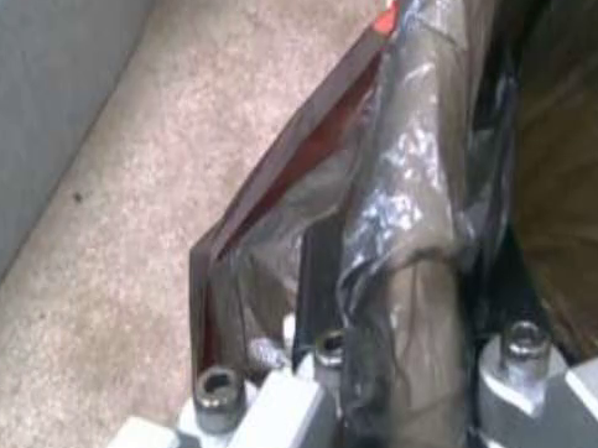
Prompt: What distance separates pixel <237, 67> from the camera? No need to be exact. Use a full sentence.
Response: Pixel <237, 67> has a depth from the camera of 79 cm.

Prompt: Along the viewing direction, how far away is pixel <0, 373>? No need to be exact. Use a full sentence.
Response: Pixel <0, 373> lies at roughly 57 cm from the camera.

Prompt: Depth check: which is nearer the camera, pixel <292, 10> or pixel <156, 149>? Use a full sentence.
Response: Depth-wise, of pixel <292, 10> and pixel <156, 149>, the nearer is pixel <156, 149>.

